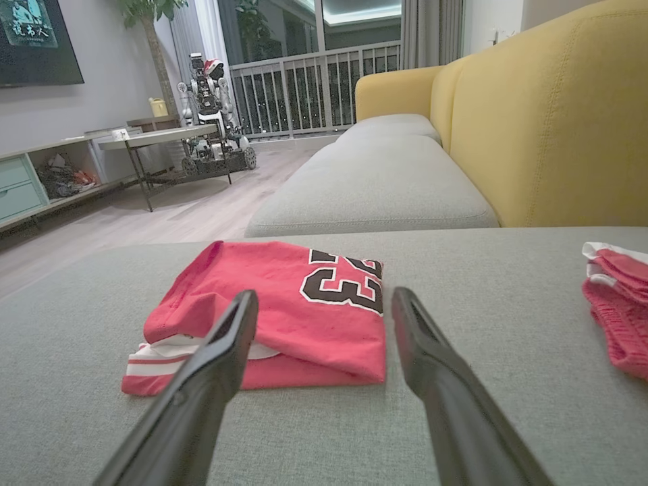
range the surface at <229, 158> to the surface at <523, 362>	306 cm
the surface at <523, 362> depth	26 cm
distance from camera to the surface at <277, 21>	363 cm
farther from camera (the surface at <381, 67> vs the surface at <1, 79>)	The surface at <381, 67>
the surface at <473, 453> vs the surface at <174, 91> closest	The surface at <473, 453>
the surface at <229, 158> z distance from camera	302 cm
the surface at <174, 91>–the surface at <1, 79> distance	150 cm
